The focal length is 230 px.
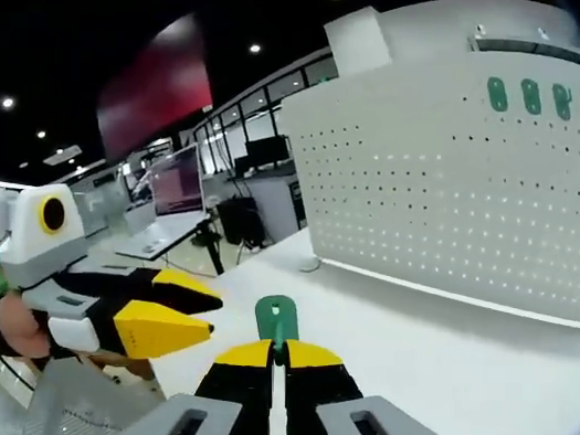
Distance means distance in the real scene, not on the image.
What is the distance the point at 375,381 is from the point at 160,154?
588.6cm

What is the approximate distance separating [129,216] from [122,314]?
4427 millimetres

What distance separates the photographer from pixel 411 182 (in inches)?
12.46

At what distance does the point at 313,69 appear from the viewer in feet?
10.97

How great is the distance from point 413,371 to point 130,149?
0.95 metres

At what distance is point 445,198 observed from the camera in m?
0.28

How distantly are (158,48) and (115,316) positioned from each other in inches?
30.45

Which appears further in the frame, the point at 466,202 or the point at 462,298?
the point at 462,298

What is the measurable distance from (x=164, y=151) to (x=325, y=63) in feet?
13.46

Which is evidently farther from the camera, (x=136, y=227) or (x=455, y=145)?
(x=136, y=227)

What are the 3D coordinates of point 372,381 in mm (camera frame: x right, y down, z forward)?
(106, 199, 222)

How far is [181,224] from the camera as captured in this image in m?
0.71

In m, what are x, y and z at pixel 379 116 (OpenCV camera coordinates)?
(0.137, -0.155, 0.314)

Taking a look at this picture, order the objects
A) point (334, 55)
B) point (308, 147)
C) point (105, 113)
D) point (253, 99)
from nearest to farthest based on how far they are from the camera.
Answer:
point (308, 147), point (105, 113), point (334, 55), point (253, 99)

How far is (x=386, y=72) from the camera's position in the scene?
272mm

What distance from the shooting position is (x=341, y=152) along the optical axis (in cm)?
39.3

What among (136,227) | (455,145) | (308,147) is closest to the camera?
(455,145)

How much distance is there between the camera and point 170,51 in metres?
0.48

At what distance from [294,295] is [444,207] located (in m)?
0.31

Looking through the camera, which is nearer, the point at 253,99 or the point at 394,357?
the point at 394,357

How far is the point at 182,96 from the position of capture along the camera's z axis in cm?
53.2

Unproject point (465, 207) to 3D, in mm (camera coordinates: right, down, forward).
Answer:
(248, -19, 261)

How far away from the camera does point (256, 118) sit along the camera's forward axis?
4821 mm
